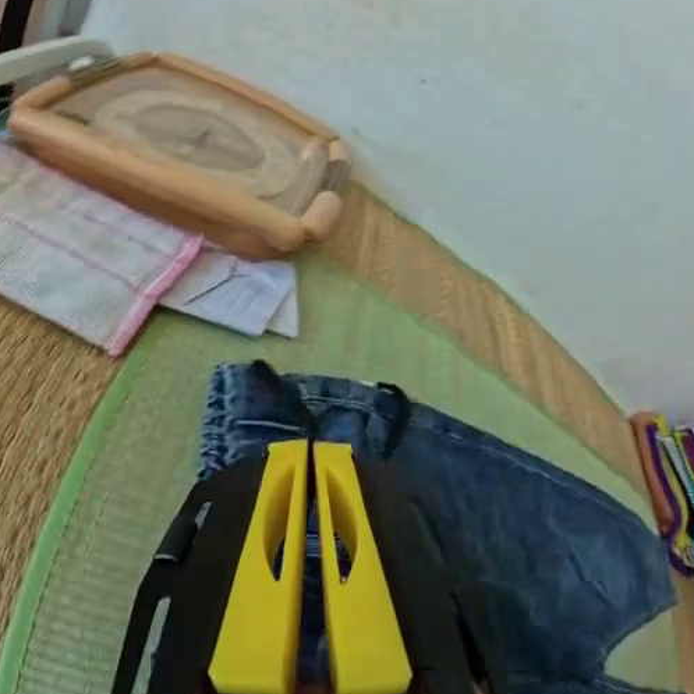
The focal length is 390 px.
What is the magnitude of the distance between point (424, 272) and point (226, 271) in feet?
1.417

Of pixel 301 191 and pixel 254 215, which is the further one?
pixel 301 191

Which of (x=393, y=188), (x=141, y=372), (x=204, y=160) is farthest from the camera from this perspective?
(x=393, y=188)

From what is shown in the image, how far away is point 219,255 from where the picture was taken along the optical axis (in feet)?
1.534

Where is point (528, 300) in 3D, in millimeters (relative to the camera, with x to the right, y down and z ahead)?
(477, -142, 1002)

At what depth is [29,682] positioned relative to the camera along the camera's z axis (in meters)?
0.129

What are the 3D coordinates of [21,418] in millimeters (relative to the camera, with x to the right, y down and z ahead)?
(-252, 39, 237)

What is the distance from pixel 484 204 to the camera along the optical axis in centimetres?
84.6

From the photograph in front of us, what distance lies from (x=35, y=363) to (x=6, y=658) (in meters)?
0.233

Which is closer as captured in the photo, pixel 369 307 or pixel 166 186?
pixel 166 186

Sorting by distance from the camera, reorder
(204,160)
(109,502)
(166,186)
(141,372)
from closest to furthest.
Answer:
1. (109,502)
2. (141,372)
3. (166,186)
4. (204,160)

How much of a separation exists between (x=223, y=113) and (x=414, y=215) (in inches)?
17.63

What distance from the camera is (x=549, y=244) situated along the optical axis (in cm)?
89.2

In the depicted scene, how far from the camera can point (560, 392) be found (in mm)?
893

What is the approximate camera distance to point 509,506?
471 millimetres

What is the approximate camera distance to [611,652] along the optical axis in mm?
456

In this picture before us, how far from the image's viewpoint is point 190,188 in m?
0.406

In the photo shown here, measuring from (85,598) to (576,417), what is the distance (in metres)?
1.017

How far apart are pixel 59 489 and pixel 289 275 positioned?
373 millimetres

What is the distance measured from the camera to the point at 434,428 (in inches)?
18.20

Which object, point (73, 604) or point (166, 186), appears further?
point (166, 186)

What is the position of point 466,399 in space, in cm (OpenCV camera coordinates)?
(18.7, 7.5, 60.1)

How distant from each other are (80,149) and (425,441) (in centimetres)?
52.0
